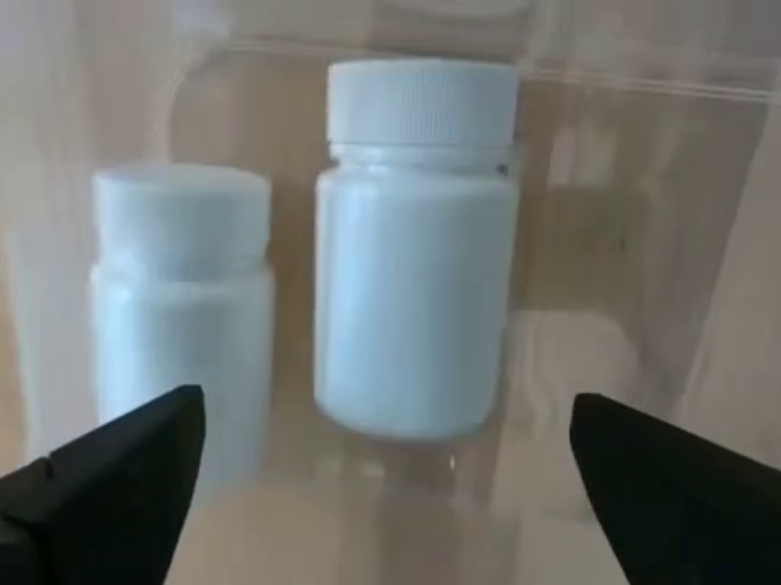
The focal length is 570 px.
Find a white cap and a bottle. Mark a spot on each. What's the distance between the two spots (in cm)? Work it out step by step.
White cap: at (406, 103), depth: about 9.5 cm
Bottle: at (418, 192), depth: about 9.8 cm
Gap across the image: about 1.5 cm
Depth gap = 9.8 - 9.5 = 0.3 cm
Total distance = sqrt(gap across the image^2 + depth gap^2) = sqrt(1.5^2 + 0.3^2) = 1.5 cm
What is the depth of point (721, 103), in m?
0.124
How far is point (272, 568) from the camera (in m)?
0.190
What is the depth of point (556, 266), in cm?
14.2
